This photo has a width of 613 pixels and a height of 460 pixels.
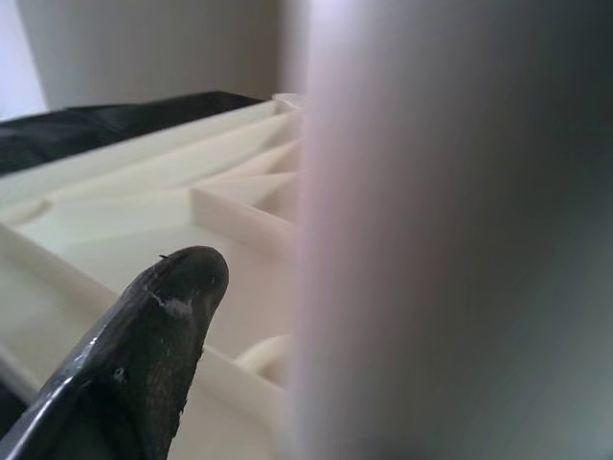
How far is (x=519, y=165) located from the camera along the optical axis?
5.9cm

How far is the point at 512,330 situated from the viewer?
6.6 cm

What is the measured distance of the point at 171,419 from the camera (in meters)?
0.065

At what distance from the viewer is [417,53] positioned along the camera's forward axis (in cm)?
6.6

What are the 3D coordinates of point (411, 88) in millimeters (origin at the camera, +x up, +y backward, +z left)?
(23, -67, -18)

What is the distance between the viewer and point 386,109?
71 mm

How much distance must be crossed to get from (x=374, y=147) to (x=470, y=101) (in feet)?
0.063

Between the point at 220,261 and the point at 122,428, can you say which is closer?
the point at 122,428

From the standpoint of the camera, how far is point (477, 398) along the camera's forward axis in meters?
0.072

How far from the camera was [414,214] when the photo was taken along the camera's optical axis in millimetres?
70

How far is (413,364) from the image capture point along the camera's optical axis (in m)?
0.076

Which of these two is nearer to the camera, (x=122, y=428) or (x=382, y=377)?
(x=122, y=428)

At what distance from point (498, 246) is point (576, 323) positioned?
0.018m

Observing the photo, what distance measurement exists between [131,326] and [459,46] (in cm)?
7.0

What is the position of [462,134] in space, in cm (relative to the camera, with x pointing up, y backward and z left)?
(1.4, -6.3, -2.5)

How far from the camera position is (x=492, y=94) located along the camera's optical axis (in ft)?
0.194

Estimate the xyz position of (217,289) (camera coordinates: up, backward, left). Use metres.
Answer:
(-0.014, -0.082, 0.019)

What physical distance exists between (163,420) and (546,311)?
0.066m
